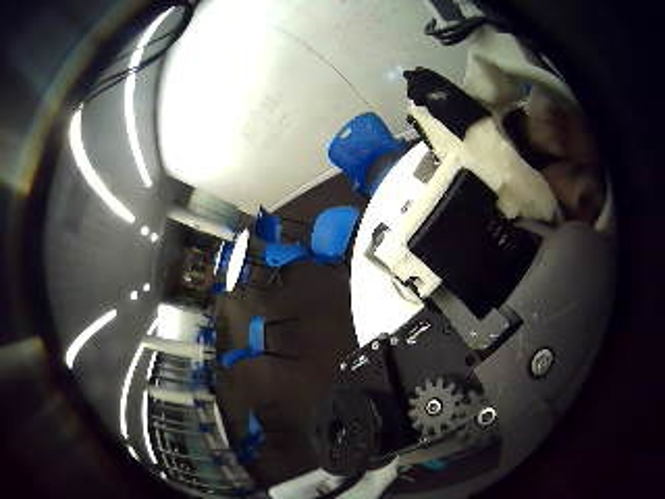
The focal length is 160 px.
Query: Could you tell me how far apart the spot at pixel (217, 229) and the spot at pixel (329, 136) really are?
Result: around 4.80 m
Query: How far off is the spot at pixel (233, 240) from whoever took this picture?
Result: around 4.81 m
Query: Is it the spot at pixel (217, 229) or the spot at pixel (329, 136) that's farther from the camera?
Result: the spot at pixel (217, 229)
